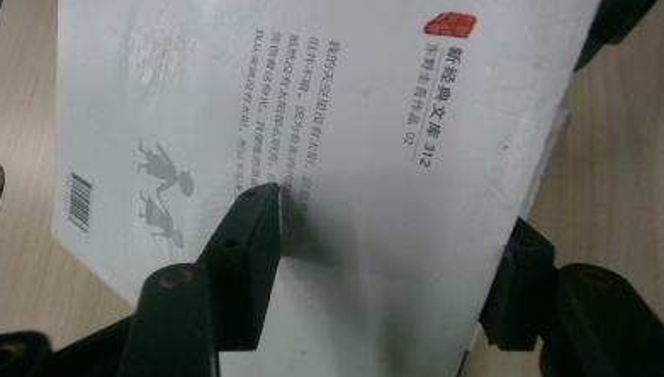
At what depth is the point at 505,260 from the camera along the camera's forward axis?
0.234 feet

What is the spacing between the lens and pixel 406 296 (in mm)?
85

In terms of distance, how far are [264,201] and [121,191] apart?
10.2 cm

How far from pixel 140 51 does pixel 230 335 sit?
0.115 meters

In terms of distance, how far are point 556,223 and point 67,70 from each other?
21.9 cm

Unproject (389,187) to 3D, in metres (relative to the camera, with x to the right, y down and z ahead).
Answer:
(0.013, 0.000, 0.082)

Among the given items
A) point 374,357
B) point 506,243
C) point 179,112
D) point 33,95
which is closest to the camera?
point 506,243

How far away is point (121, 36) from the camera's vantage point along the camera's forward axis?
14.2cm

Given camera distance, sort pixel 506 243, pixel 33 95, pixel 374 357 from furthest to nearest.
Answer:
pixel 33 95, pixel 374 357, pixel 506 243

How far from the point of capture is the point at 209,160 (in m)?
0.115

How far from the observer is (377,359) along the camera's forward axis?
92 millimetres

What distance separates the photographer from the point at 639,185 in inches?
5.11

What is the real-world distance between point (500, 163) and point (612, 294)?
0.092 feet

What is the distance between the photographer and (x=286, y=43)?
94mm

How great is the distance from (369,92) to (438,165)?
23 mm

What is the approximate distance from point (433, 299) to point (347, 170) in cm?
3.5

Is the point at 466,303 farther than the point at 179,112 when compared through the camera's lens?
No

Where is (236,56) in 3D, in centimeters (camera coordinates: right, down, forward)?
(-2.7, -3.7, 10.3)

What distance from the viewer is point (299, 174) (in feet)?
0.309

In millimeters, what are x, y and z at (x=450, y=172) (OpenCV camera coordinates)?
(24, -3, 75)

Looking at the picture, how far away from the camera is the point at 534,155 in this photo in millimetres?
68

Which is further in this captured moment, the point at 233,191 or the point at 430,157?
the point at 233,191

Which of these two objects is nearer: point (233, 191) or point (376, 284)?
point (376, 284)
